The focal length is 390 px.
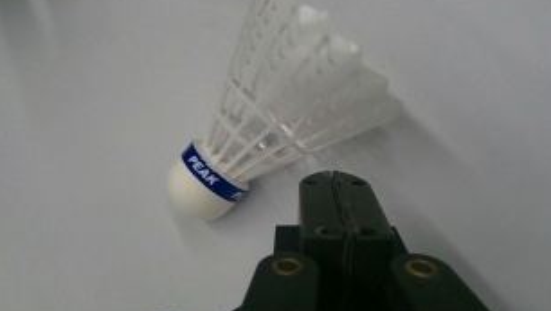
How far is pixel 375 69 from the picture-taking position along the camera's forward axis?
0.162 meters

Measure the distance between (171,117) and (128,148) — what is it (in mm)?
24

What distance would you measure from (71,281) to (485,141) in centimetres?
16.4

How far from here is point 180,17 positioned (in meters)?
0.211

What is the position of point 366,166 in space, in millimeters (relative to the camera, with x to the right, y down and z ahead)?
(33, 4, 142)

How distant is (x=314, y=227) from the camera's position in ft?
0.260

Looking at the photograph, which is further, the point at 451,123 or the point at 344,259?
the point at 451,123

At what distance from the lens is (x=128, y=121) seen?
7.32 inches

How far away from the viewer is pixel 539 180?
4.86 inches

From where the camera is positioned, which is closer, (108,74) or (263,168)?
(263,168)

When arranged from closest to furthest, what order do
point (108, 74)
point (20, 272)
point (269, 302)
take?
point (269, 302)
point (20, 272)
point (108, 74)

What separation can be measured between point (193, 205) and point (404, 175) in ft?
0.249

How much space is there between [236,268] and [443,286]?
8.8 centimetres

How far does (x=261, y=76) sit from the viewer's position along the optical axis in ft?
0.386

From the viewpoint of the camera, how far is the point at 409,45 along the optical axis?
0.163m

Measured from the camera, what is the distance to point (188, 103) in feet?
0.594

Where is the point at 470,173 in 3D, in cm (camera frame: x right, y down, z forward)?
(6.7, 0.6, 13.1)

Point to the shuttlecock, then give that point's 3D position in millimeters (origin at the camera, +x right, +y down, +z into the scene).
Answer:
(270,130), at (-1, -8, 121)
